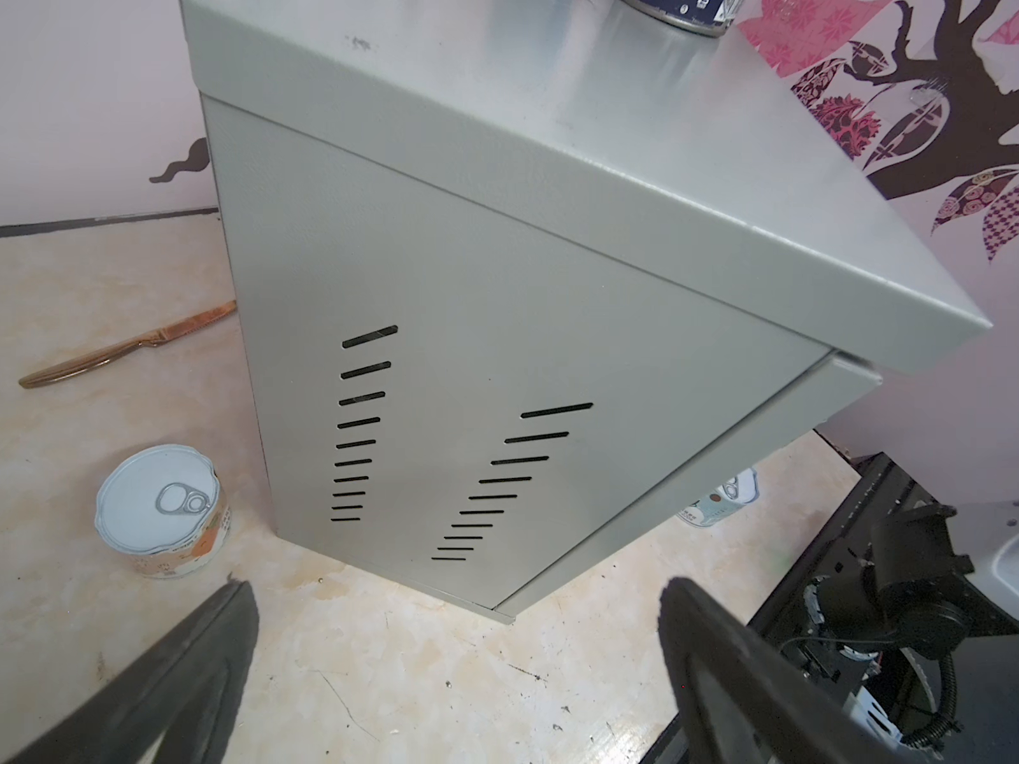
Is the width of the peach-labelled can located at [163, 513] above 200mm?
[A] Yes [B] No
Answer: [B]
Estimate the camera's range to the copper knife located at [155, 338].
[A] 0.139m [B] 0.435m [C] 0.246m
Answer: [B]
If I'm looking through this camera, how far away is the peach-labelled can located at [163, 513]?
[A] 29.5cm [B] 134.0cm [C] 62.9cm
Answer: [A]
